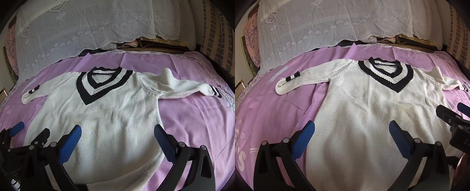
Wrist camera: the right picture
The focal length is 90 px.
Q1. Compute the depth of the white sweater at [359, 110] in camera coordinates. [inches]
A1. 6.7 in

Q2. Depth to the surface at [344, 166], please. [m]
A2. 0.093 m

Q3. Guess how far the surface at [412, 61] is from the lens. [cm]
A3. 35.1 cm

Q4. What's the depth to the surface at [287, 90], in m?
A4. 0.242 m

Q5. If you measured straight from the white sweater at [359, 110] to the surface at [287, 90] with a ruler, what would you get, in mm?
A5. 242 mm

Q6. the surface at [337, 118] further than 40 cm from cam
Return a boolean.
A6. false

